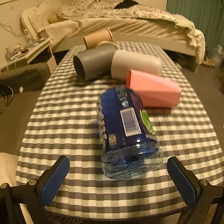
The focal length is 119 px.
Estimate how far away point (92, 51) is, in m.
0.232
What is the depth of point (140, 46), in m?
0.410
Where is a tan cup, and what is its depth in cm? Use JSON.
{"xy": [98, 38], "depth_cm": 31.2}
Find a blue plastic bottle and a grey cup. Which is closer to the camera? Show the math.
Blue plastic bottle: pixel (126, 130), depth ~ 11.9 cm
Grey cup: pixel (91, 63), depth ~ 22.7 cm
Comparison: 11.9 < 22.7
Closer to the camera: blue plastic bottle
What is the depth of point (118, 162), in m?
0.111
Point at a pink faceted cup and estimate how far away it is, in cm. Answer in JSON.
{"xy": [154, 90], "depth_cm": 18.0}
